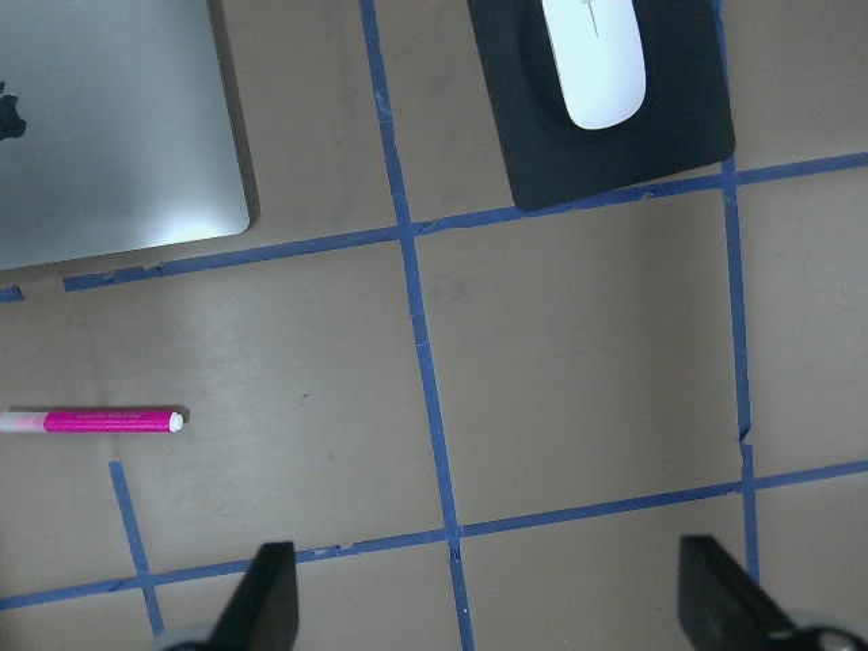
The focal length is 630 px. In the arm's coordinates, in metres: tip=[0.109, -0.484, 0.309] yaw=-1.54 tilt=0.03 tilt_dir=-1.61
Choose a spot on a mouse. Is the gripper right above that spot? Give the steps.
Mouse: pixel (594, 37)
Going straight down, the gripper lands at: (442, 354)
Error right in the picture ≈ 0.105 m
Error up in the picture ≈ 0.218 m
Picture right, in the arm's axes = (cos(yaw), sin(yaw)) = (cos(-1.54), sin(-1.54)) = (0.031, -1.000)
Picture up, in the arm's axes = (-sin(yaw), cos(yaw)) = (1.000, 0.031)
Move = error right × picture right + error up × picture up = 0.105 × (0.031, -1.000) + 0.218 × (1.000, 0.031) = (0.221, -0.098) m
New position = tip + move = (0.109, -0.484) + (0.221, -0.098) = (0.330, -0.582) m
Length of the move = √(0.221² + (-0.098)²) = 0.242 m
Lined up (within 0.02 m)? 0.242 ≥ 0.02, so no
